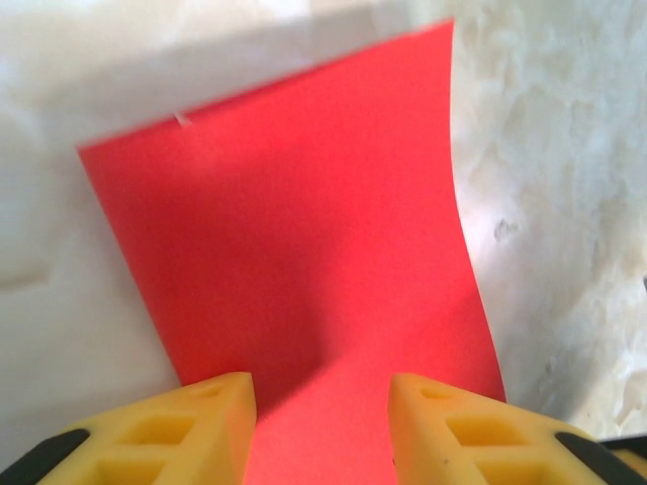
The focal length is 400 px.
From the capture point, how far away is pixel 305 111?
0.096 meters

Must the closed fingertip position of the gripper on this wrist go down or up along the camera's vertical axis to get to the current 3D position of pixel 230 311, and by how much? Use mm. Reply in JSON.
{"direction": "up", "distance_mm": 19}

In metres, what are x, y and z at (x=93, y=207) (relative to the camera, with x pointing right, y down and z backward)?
(-0.042, -0.007, -0.075)

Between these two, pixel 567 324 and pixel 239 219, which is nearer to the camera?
pixel 239 219

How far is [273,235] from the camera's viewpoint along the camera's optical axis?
9.5cm

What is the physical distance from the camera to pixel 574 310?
17.8cm

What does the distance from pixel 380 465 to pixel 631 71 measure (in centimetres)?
20.7

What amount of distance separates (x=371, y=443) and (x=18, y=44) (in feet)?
0.416

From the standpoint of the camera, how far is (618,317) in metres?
0.203

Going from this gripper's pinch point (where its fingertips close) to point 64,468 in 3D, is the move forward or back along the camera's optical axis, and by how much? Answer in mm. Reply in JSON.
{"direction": "back", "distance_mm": 40}

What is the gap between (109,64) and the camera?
73 mm

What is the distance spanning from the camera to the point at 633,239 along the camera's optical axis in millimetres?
204

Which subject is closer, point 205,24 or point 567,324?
point 205,24

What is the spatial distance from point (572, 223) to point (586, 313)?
4.7cm

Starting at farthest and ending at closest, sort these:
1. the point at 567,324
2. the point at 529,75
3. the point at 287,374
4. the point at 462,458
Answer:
1. the point at 567,324
2. the point at 529,75
3. the point at 287,374
4. the point at 462,458

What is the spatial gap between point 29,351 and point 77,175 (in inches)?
1.30

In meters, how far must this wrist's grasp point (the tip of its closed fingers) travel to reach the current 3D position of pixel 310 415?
0.017

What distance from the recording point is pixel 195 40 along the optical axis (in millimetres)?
81

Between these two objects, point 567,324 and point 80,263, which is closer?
point 80,263

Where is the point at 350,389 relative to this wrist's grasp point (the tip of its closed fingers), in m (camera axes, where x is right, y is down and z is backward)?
(0.009, 0.007, -0.019)

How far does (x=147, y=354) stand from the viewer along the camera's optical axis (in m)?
0.082

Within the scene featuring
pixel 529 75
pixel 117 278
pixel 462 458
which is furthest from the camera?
pixel 529 75

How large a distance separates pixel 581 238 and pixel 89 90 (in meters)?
0.191

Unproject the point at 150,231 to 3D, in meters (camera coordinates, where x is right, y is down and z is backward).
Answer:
(-0.034, -0.003, -0.080)

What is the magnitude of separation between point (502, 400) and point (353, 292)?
0.291ft

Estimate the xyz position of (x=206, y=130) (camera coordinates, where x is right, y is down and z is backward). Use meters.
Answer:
(-0.023, -0.024, -0.084)

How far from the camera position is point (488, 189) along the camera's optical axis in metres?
0.137
